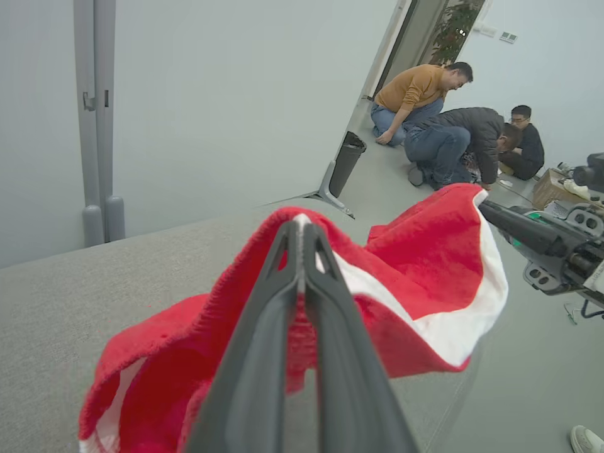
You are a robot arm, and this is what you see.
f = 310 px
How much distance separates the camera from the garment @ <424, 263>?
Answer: The garment @ <424, 263> sits about 26.0 cm away.
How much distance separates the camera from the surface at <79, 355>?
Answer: The surface at <79, 355> sits about 30.7 cm away.
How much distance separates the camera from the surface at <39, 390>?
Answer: The surface at <39, 390> sits about 27.0 cm away.
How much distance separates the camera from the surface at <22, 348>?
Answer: The surface at <22, 348> sits about 29.3 cm away.
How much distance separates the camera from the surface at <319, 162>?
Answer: The surface at <319, 162> sits about 130.0 cm away.
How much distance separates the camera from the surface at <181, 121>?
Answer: The surface at <181, 121> sits about 72.8 cm away.
